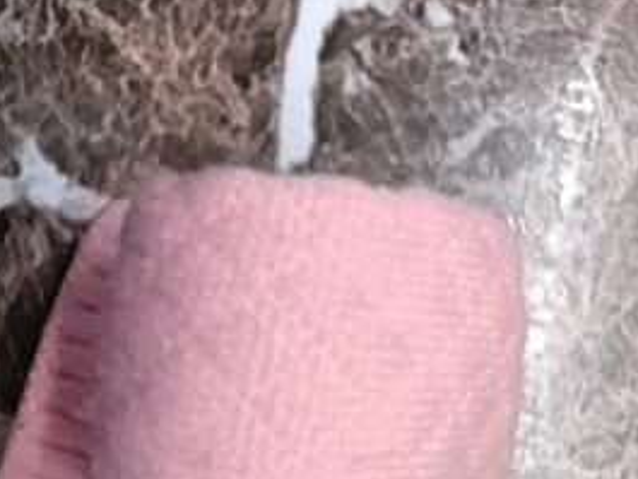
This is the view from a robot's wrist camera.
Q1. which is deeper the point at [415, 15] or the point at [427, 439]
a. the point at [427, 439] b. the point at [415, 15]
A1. b

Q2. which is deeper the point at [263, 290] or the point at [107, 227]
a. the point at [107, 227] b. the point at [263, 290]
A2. a

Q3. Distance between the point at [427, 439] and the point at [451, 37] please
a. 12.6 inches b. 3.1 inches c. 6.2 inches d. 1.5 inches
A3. b

